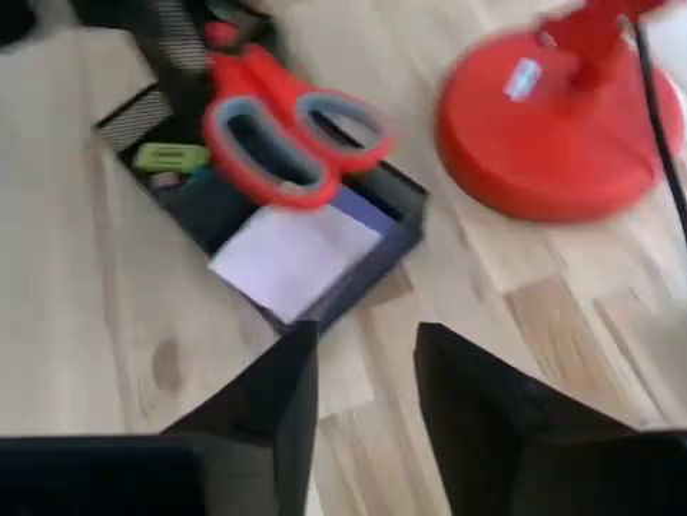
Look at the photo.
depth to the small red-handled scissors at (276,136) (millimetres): 229
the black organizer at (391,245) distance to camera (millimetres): 259
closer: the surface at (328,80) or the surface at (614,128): surface at (614,128)
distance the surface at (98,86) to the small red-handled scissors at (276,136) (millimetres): 237
